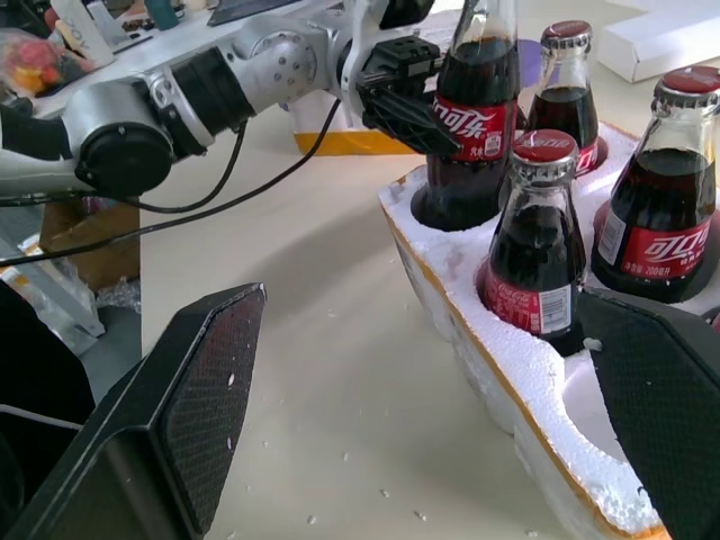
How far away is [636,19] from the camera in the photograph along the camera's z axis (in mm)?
552

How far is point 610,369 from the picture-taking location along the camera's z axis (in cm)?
8.6

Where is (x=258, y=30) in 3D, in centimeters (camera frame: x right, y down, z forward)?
(-7.2, -17.4, 32.4)

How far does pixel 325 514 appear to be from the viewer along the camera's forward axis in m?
0.28

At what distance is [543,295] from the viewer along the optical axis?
0.22 meters

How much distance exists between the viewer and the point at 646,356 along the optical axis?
2.94 inches

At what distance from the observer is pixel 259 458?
1.019ft

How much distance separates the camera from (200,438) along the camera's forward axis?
2.59 inches

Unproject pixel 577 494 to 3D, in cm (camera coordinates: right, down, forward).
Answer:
(8.9, 9.1, 17.8)

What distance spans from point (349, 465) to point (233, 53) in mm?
302

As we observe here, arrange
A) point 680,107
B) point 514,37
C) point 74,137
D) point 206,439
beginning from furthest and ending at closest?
1. point 74,137
2. point 514,37
3. point 680,107
4. point 206,439

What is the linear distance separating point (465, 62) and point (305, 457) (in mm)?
265

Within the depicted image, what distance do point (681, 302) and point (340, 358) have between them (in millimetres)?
225

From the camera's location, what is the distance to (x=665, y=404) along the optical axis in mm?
70

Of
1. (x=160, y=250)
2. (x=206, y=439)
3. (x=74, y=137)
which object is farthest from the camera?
(x=160, y=250)

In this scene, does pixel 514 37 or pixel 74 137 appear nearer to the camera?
pixel 514 37

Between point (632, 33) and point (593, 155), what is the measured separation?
36.3 cm

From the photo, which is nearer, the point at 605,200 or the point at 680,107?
the point at 680,107

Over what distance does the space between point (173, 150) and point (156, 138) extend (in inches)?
0.87

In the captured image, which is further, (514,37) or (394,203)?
(394,203)

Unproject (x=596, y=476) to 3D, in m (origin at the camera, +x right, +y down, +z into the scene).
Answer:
(0.094, 0.081, 0.172)

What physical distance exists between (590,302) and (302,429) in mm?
264

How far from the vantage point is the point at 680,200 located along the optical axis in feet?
0.70
